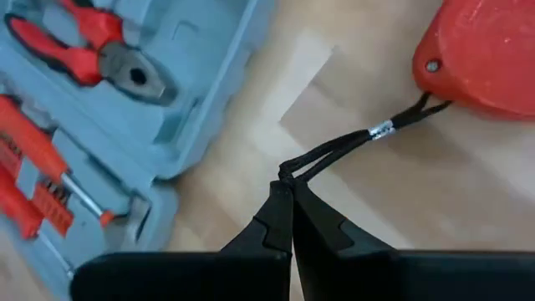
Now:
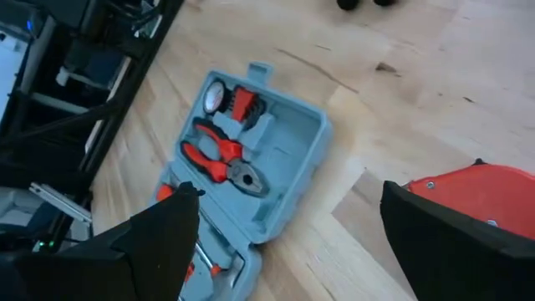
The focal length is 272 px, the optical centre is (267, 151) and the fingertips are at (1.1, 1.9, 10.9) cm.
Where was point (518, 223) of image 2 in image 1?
out of view
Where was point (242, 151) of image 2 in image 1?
[123, 29]
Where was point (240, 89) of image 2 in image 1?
out of view
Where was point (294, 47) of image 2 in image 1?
out of view
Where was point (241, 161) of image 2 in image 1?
[123, 47]
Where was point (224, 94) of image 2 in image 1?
out of view
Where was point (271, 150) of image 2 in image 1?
[174, 25]
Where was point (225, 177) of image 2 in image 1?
[98, 76]
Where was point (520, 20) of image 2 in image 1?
out of view
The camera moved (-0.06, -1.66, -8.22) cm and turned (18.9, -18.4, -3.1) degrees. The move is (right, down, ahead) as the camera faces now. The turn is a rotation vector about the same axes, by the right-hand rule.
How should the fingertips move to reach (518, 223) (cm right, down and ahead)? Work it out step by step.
In image 1: out of view, so can't triangulate
Estimated depth ≈ 12.2 cm
Right of the camera ≈ 11.4 cm
Down from the camera ≈ 3.3 cm
Offset = (right, down, depth) − fingertips = (11.4, 3.3, 12.2) − (1.1, 1.9, 10.9) = (10.3, 1.4, 1.3) cm
Between the fingers? no
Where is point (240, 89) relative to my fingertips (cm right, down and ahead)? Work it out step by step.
In image 1: out of view, so can't triangulate
Estimated depth ≈ 30.0 cm
Right of the camera = (x − centre x) × depth / focal length = (240 − 267) × 30.0 / 272 = -3.0 cm
Down from the camera = (y − centre y) × depth / focal length = (89 − 151) × 30.0 / 272 = -6.8 cm
Offset = (right, down, depth) − fingertips = (-3.0, -6.8, 30.0) − (1.1, 1.9, 10.9) = (-4.1, -8.7, 19.1) cm
Between the fingers? no
